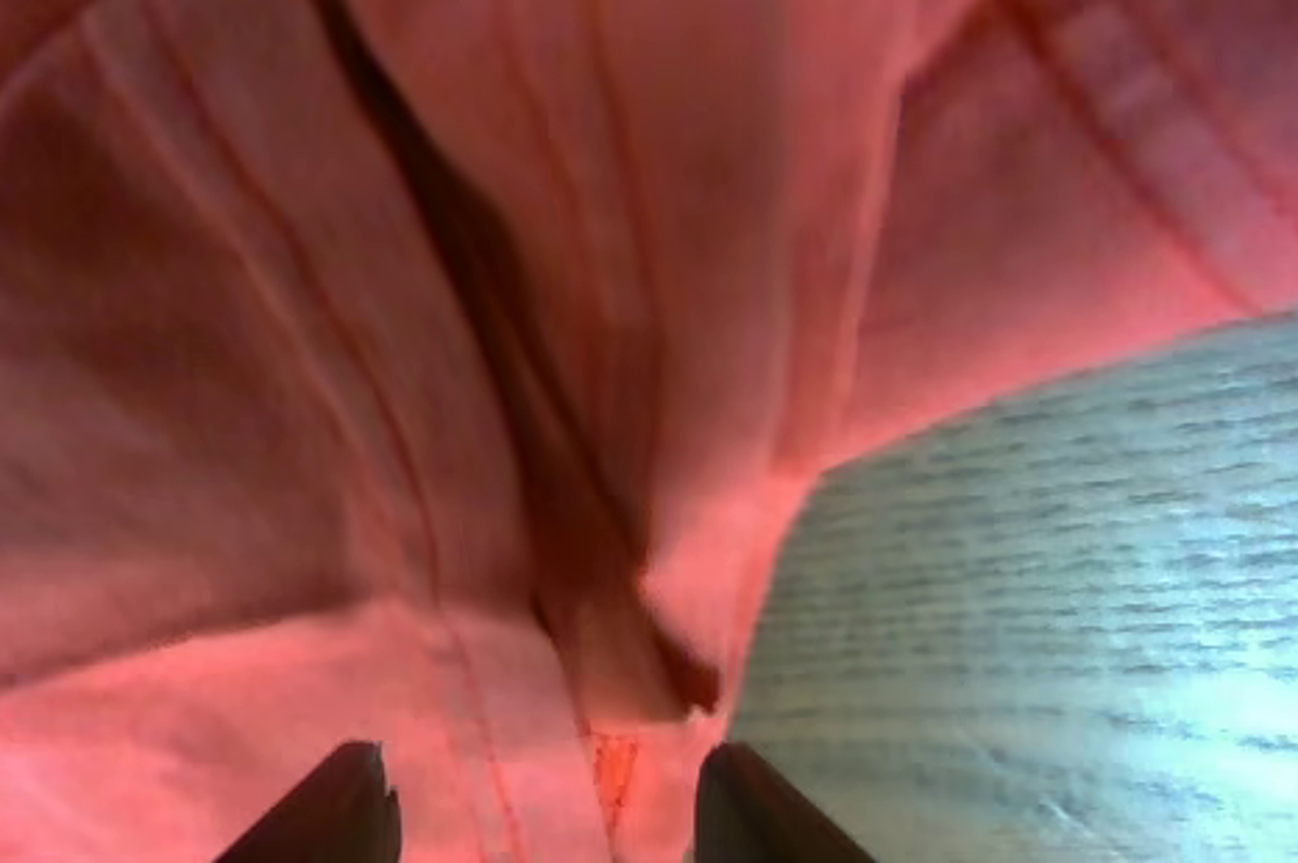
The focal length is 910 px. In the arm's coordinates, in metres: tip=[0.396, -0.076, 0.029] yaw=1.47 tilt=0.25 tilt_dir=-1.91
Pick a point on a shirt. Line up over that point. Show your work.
Shirt: at (491, 491)
Spot straight below the gripper: (598, 630)
Error right in the image ~ -0.015 m
Error up in the image ~ 0.020 m
Image right, in the arm's axes = (cos(yaw), sin(yaw)) = (cos(1.47), sin(1.47)) = (0.101, 0.995)
Image up, in the arm's axes = (-sin(yaw), cos(yaw)) = (-0.995, 0.101)
Move = error right * image right + error up * image up = -0.015 * (0.101, 0.995) + 0.020 * (-0.995, 0.101) = (-0.021, -0.013) m
Goal = tip + move = (0.396, -0.076) + (-0.021, -0.013) = (0.375, -0.089) m
Distance to move = sqrt((-0.021)**2 + (-0.013)**2) = 0.025 m
Lined up before moving (within 0.02 m)? 0.025 >= 0.02, so no
